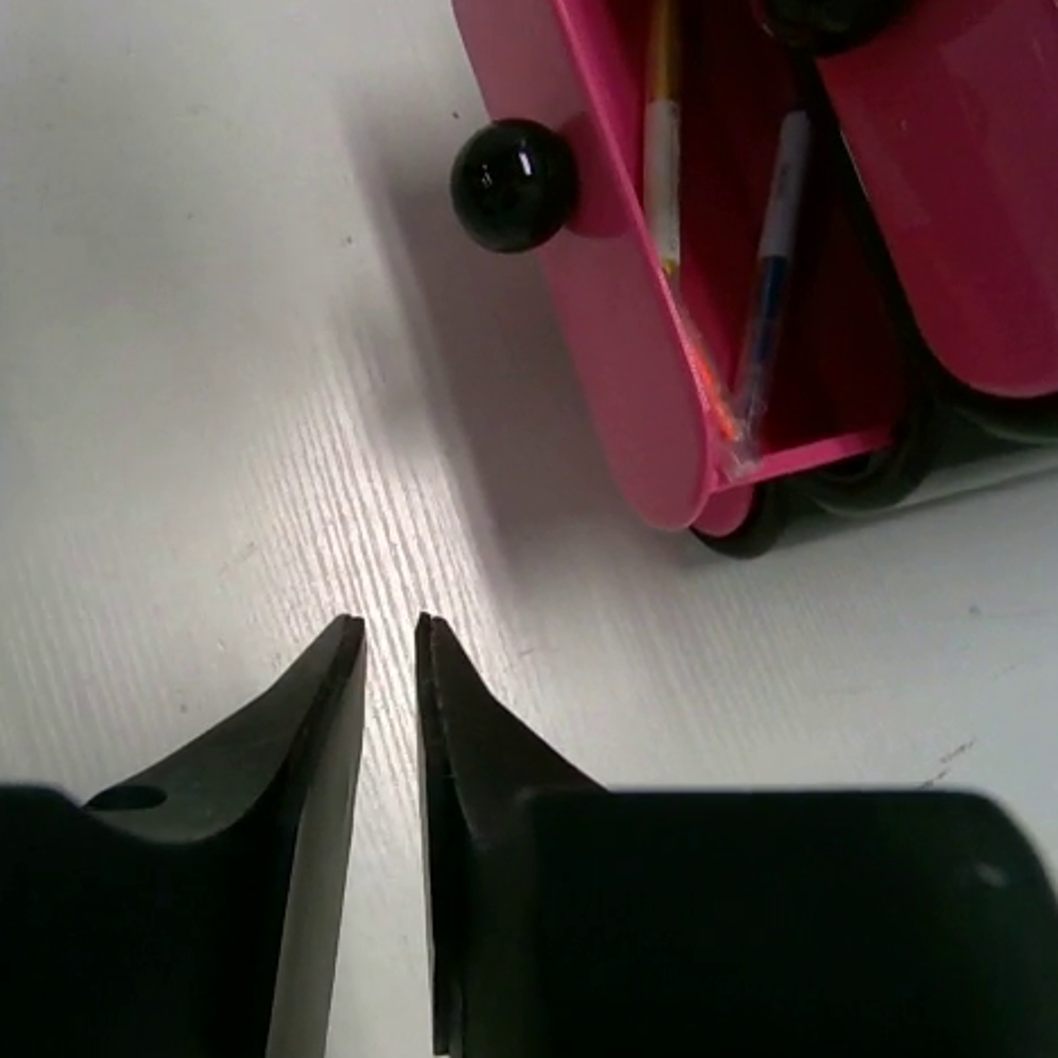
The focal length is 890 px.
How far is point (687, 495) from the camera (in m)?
0.195
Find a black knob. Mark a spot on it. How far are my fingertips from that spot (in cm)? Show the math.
Where the fingertips would meet: pixel (388, 640), depth ≈ 14.9 cm
Black knob: pixel (513, 175), depth ≈ 20.4 cm
Forward = object depth - fingertip depth = 20.4 - 14.9 = 5.5 cm
Right of the fingertips ≈ 2.6 cm
Down from the fingertips ≈ -10.1 cm
Total distance = √(forward² + right² + down²) = √(5.5² + 2.6² + (-10.1)²) = 11.8 cm
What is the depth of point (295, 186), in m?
0.305
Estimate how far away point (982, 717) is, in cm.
30.8
